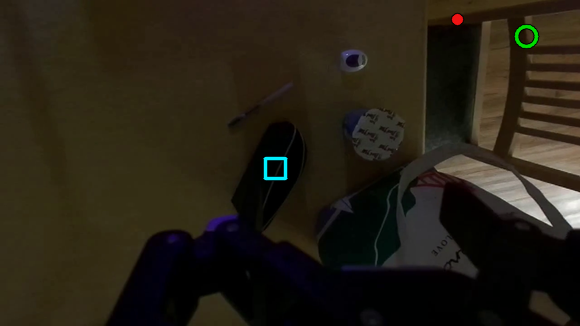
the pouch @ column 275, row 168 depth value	533 millimetres
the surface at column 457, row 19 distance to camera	985 millimetres
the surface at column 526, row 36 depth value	914 millimetres
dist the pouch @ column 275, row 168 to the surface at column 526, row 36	850 millimetres
